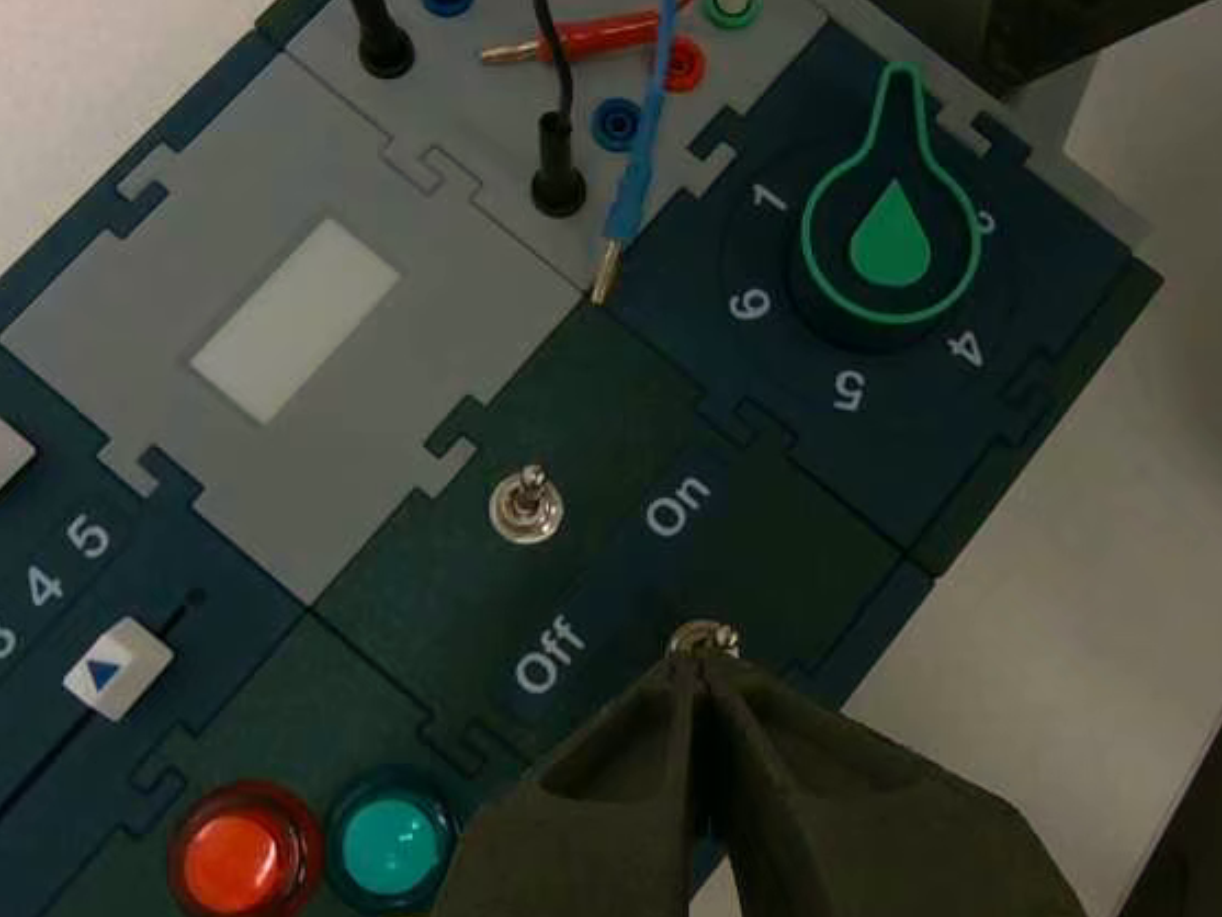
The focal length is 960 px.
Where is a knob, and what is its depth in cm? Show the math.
Position in the image: (889, 229)
Endpoints: (823, 173), (974, 266)
Size in pixels = sqrt((974 - 823)^2 + (266 - 173)^2) = 177 px
Real size ≈ 4.1 cm
Depth = focal length * real size / size in pixels = 960 * 4.1 / 177 = 22.2 cm
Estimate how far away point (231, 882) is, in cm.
20.5
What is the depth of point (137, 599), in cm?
22.1
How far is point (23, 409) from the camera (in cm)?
22.7
